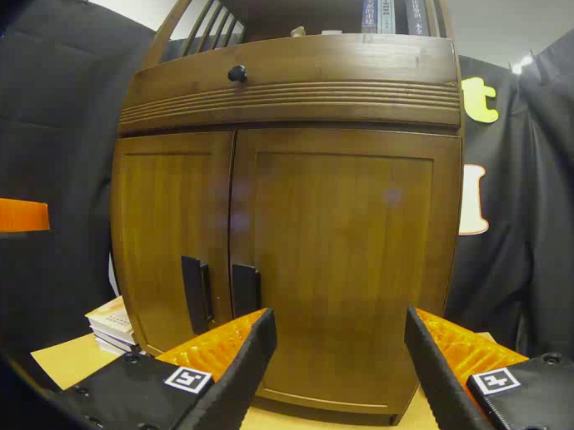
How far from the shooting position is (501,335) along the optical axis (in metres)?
0.715

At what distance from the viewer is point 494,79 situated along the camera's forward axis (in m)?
0.782

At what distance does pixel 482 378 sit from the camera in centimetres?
5.6

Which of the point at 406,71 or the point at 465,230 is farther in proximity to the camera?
the point at 465,230

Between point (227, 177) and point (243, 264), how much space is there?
0.434 ft

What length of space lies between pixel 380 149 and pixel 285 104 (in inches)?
5.25

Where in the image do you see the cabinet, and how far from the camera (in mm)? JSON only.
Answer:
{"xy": [287, 227], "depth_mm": 325}

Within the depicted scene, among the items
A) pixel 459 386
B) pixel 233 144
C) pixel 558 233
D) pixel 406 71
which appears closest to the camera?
pixel 459 386

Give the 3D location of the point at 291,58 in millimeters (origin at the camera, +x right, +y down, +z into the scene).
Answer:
(-6, -232, 296)

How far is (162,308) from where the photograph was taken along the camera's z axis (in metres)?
0.435

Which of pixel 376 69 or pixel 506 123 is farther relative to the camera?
pixel 506 123

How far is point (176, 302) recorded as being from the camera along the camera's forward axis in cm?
41.6

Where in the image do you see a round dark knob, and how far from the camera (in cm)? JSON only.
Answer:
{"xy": [237, 74], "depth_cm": 31.2}

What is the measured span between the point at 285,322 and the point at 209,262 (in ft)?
0.472

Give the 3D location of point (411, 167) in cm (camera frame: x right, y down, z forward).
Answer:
(13.4, -5.9, 26.3)

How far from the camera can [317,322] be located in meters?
0.329

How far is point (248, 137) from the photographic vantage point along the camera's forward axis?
12.98 inches

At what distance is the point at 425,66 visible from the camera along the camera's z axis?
0.771 ft

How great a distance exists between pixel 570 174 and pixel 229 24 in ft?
4.155
